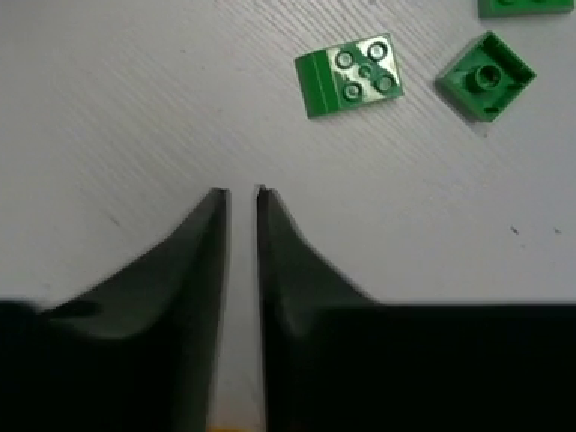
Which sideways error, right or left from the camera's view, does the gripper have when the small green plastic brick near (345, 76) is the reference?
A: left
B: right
A
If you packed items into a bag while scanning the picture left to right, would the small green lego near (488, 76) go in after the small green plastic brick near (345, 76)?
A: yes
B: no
A
